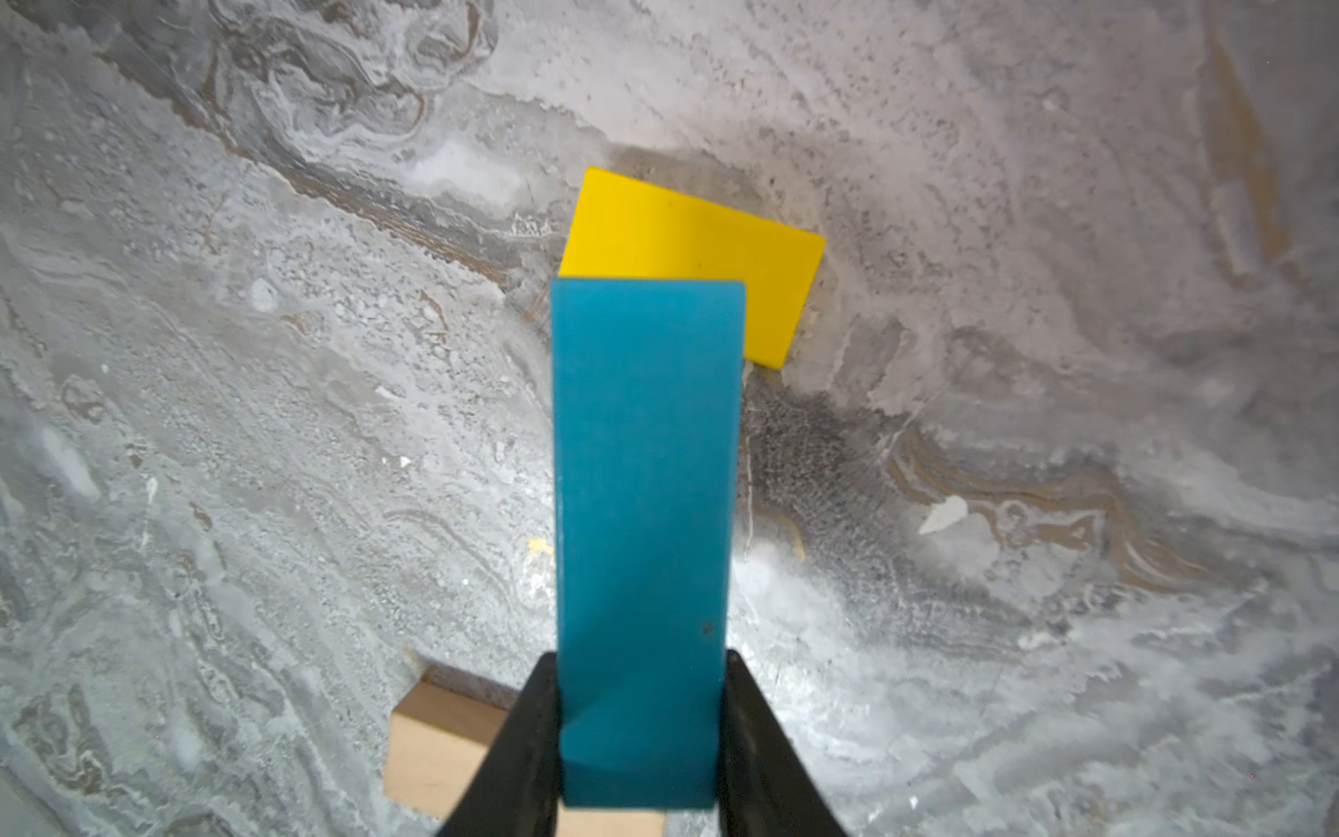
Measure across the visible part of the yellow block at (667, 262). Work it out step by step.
Physical size ≈ 5.9 cm
Edge pixels: (570, 232), (803, 304)
Size in the image = √((803 − 570)² + (304 − 232)²) = 244 px
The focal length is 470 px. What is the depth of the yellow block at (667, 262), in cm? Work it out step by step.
Distance = focal length × physical size / size in the image = 470 × 5.9 / 244 = 11.4 cm
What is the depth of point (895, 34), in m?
0.113
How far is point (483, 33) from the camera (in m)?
0.131
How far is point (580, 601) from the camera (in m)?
0.075
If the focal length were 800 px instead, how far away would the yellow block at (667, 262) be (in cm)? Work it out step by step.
Distance = focal length × physical size / size in the image = 800 × 5.9 / 244 = 19.3 cm
